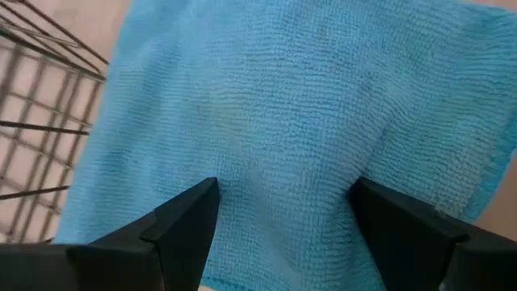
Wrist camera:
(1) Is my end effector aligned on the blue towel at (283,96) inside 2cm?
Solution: nope
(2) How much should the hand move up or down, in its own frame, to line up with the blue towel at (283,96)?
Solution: 4cm up
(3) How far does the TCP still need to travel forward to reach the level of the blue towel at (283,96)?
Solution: 1cm
